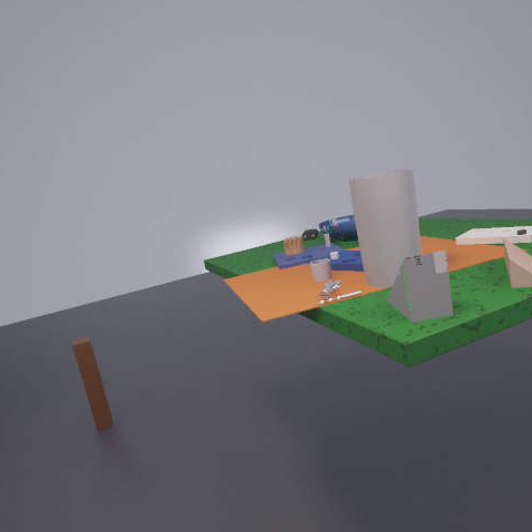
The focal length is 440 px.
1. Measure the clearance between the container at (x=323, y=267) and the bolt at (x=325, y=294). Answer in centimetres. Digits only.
6.8
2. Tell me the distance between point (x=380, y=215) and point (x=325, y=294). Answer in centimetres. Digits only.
13.4
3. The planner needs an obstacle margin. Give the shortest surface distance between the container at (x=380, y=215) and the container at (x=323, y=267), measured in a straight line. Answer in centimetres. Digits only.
7.2
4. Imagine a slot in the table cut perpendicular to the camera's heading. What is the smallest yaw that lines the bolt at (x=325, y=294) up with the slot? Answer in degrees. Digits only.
58
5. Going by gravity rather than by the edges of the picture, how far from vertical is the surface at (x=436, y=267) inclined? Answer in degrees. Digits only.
0
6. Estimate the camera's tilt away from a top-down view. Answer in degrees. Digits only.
79
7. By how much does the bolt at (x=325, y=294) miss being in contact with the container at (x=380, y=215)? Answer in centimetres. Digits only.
4.0
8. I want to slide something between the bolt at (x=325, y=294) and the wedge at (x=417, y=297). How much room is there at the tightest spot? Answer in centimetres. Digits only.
8.1
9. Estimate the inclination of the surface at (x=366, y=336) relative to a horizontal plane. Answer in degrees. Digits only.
90
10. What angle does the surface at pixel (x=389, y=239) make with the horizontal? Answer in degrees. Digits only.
88
